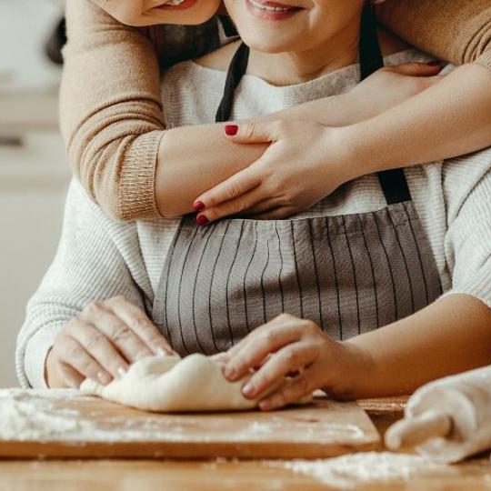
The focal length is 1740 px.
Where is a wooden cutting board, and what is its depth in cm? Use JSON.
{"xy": [125, 435], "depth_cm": 148.3}
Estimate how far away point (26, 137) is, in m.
3.207
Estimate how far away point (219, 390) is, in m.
1.570
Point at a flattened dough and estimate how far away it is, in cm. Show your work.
Location: (175, 386)
Opposite edges: (83, 383), (310, 397)
Size in the image = √((310 − 83)² + (397 − 383)²) = 227 px
Real size ≈ 20.6 cm
Distance = focal length × real size / size in the image = 1740 × 20.6 / 227 = 157.9 cm
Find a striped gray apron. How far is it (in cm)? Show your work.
Location: (297, 259)
Opposite edges: (153, 314), (417, 215)
Size in the image = √((417 − 153)² + (314 − 215)²) = 282 px
Real size ≈ 30.6 cm
Distance = focal length × real size / size in the image = 1740 × 30.6 / 282 = 188.8 cm
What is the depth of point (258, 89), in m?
2.013
